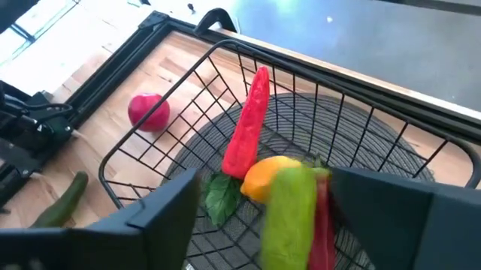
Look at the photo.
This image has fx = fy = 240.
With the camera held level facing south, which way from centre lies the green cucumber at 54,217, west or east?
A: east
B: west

A

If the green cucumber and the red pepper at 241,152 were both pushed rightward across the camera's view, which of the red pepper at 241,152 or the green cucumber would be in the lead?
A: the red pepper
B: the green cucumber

A

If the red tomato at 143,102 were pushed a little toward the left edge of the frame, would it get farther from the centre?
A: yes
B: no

A

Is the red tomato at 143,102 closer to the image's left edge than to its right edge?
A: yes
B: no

A

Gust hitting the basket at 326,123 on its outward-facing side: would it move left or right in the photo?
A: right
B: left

B

